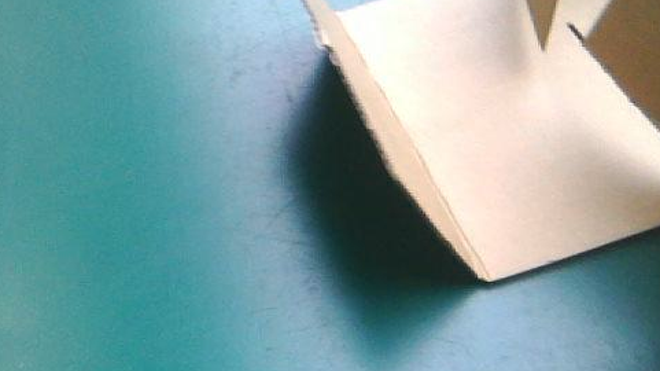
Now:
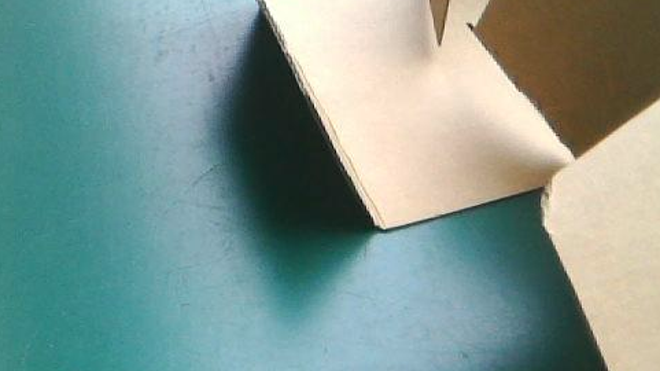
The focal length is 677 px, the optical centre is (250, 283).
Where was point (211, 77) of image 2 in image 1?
[289, 98]
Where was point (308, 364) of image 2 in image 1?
out of view
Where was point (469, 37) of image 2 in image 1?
[579, 47]
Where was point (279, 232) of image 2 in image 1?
[366, 270]
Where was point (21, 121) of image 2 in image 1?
[102, 147]
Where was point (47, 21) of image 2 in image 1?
[125, 37]
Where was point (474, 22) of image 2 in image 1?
[577, 31]
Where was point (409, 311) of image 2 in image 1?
[507, 361]
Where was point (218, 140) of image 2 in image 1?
[302, 167]
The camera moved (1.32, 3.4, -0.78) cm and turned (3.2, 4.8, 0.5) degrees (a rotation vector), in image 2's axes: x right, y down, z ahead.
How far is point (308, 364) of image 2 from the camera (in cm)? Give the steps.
Match in image 1: out of view, so can't triangulate
Estimated depth ≈ 27.5 cm
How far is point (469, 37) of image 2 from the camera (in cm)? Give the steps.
Match in image 1: (579, 47)
Lens distortion: small
Corrected for the turn = (579, 47) rotated by (-3.2, -4.8, -0.5) degrees = (505, 94)
Parallax in y = 94 - 37 = 57 px
Pixels from centre = 94 - 283 = -189 px
Depth = (focal length * move down - pixels from centre * move ahead) / parallax = (677 * 3.4 - (-189) * (-0.78)) / 57 = (2301.8 - 147.42) / 57 = 2154.38 / 57 = 37.8 cm
